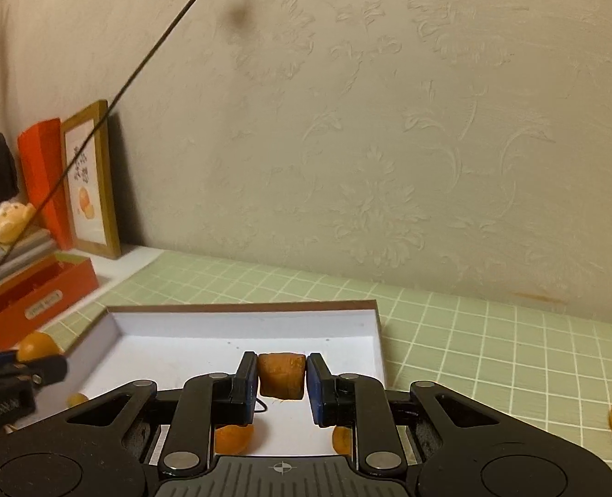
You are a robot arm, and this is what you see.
If I drew a straight line from the point at (552, 248) to the point at (299, 119), how long would it be (metres)? Just the number.
=> 0.367
Give the depth of the point at (279, 31) relative to the camera. In metres, please. Just the number.
=> 0.401
Which object lies further away from the lens, the point at (333, 117) or the point at (247, 254)?
=> point at (247, 254)
I want to know how far the point at (6, 315) is from the camera. In metres, please. Just the number.
=> 0.365
How much farther than the point at (527, 288) is the point at (299, 119) from the camera (metres)? Just the number.
=> 0.070
Can you tell how far the point at (552, 248) is from the camera (metres)? Just the number.
=> 0.342
